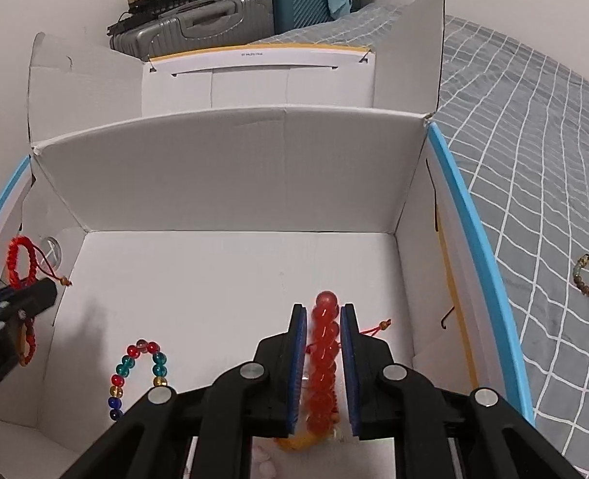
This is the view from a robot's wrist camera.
### What depth would a depth sensor at the camera report for the point at (501, 14)? In centimeters, please. Leave out the unit.
62.2

### which one closer to camera, the point at (387, 430) or the point at (282, 305)?
point at (387, 430)

### Along the viewing direction, how far away is the point at (203, 80)? In centimeters, please. Leave out the unit.
37.4

### Can you estimate how far the point at (282, 305) is from the point at (203, 80)? In centimeters, please. Leave out the unit.
33.8

### Which lies at the greater depth: the point at (462, 199) or the point at (228, 23)?
point at (228, 23)

